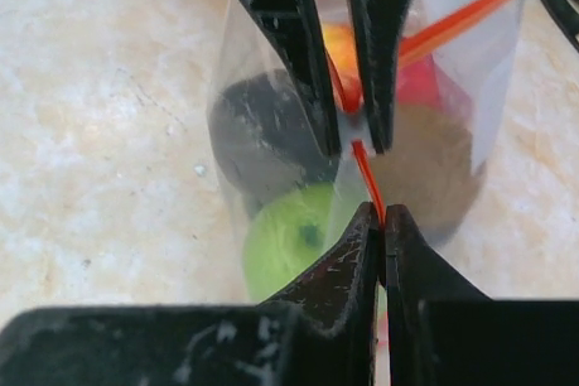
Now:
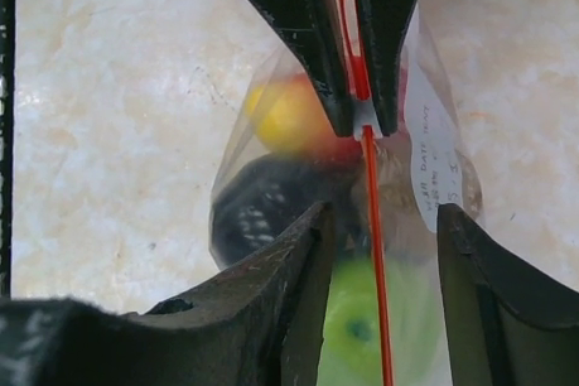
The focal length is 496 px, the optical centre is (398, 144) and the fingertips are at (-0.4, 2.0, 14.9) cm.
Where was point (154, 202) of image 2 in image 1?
[84, 215]
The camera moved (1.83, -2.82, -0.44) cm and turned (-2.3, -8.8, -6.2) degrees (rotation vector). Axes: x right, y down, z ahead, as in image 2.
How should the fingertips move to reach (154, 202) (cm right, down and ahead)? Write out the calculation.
Match in image 1: (84, 215)
Lens distortion: small
Corrected for the turn = (84, 215) rotated by (2.3, 8.8, 6.2) degrees = (179, 162)
Shift in y = 162 - 202 = -40 px
Pixels from centre = 162 - 144 = 18 px
Depth = (focal length × move down - pixels from centre × move ahead) / shift = (496 × (-2.82) - 18 × (-0.44)) / (-40) = (-1398.72 - (-7.92)) / (-40) = -1390.8 / (-40) = 34.8 cm
Right of the camera ≈ -17.3 cm
Down from the camera ≈ 4.1 cm
From the fingertips = (right, down, depth) - fingertips = (-17.3, 4.1, 34.8) - (-0.4, 2.0, 14.9) = (-16.9, 2.1, 19.9) cm
Would the fingertips close on that exact spot? no
